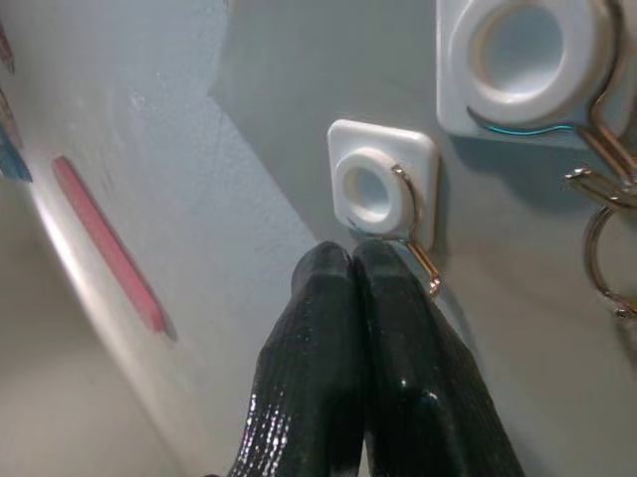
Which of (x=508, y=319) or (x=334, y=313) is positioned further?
(x=508, y=319)

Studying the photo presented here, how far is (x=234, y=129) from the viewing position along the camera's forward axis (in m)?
0.186

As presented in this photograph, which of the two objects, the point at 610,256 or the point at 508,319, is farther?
the point at 508,319

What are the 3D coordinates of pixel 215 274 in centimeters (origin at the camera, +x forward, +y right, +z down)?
(30.4, -7.6, 3.0)

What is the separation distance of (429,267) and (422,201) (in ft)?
0.072

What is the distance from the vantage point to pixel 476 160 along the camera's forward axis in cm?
9.6

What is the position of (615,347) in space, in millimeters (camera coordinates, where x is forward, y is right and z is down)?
(91, 67, 25)

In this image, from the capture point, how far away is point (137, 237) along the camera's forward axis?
0.435 metres

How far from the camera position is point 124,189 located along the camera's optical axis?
0.387 metres

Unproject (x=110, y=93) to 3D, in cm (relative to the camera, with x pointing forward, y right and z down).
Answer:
(29.8, -15.2, -10.4)

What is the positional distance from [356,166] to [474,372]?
72 mm

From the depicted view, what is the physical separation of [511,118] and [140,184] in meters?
0.322

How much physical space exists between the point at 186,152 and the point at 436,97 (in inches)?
7.12

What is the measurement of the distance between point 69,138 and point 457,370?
20.70 inches

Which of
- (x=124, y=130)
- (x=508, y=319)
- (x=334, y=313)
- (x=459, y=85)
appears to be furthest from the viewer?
(x=124, y=130)

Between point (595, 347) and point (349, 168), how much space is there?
0.078 metres

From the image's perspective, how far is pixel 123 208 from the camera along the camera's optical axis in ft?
1.399

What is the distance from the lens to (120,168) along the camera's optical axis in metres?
0.368

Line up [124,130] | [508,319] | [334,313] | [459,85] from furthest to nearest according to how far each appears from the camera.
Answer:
[124,130]
[508,319]
[459,85]
[334,313]

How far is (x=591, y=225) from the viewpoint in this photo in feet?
0.265

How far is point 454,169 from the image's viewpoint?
0.335 ft

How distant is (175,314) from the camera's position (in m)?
0.456

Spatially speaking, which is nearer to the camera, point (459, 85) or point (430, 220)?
point (459, 85)
